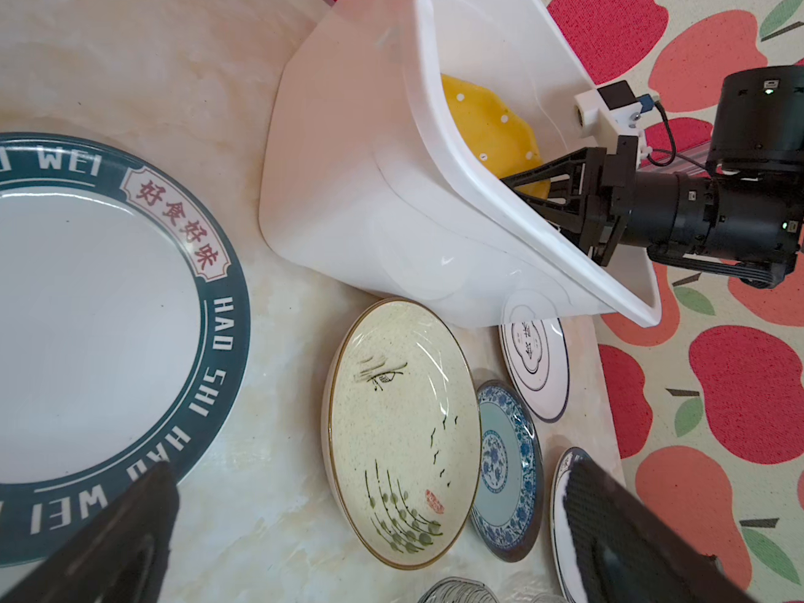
**Question:** To get the lettered plate at (20, 290) more centred, should the arm rotate the camera a bit left?
A) yes
B) no
**Answer:** A)

**Question:** To grab the lettered plate at (20, 290), should the gripper move toward the left or right side of the image?
A) right
B) left
**Answer:** B)

